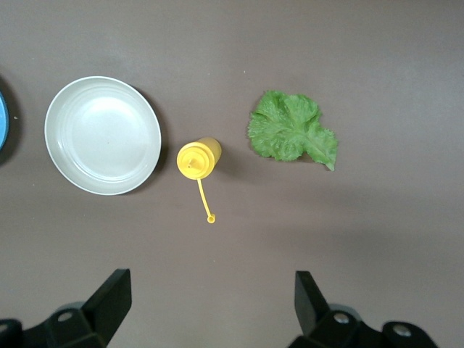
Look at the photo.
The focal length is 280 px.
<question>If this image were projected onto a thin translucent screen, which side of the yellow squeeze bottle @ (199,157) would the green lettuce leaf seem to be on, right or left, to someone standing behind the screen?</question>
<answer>left</answer>
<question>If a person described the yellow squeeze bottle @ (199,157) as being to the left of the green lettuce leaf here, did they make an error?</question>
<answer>no</answer>
